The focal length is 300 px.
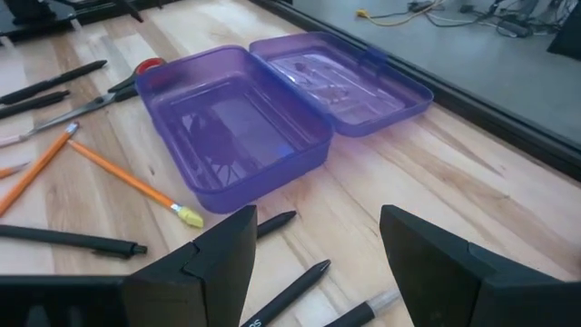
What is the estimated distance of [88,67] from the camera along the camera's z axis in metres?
0.418

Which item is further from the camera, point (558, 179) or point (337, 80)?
point (337, 80)

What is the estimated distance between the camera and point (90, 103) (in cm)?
36.7

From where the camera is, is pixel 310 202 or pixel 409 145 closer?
pixel 310 202

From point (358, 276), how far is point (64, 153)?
31.7 cm

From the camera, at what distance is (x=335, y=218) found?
247 mm

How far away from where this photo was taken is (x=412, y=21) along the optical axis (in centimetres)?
261.3

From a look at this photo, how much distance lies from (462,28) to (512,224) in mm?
2855

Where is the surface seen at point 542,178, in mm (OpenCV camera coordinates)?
(228, 12, 268)

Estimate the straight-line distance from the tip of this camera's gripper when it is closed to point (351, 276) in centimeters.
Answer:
12.5

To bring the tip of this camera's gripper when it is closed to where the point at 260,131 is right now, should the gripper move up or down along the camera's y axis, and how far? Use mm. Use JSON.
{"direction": "up", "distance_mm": 56}

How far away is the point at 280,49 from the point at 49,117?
30.3cm

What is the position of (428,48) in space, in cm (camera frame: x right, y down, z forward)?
(105.9, -91.3, 228.5)

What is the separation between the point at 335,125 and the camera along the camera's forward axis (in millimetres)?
289

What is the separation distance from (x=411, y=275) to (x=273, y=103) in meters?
0.288

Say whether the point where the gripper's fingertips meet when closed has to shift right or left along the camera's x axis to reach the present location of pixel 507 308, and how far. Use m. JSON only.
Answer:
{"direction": "right", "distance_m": 0.028}

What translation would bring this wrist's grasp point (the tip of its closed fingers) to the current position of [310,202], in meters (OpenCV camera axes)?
(0.005, 0.013, 0.149)

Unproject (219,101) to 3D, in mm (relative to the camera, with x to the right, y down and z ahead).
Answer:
(-90, -78, 359)

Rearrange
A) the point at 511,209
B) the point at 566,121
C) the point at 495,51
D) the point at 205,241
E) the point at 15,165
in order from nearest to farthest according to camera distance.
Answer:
1. the point at 205,241
2. the point at 511,209
3. the point at 15,165
4. the point at 566,121
5. the point at 495,51

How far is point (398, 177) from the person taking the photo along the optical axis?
0.898 feet

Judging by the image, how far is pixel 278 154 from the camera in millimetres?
296

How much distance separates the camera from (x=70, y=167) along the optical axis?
11.61 inches

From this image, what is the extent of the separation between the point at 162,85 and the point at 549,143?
41.6cm

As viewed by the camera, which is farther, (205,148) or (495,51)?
(495,51)

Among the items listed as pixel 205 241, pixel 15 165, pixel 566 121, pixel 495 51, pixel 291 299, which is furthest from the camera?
pixel 495 51

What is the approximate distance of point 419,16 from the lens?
2.669 metres

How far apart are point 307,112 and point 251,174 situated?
4.10 inches
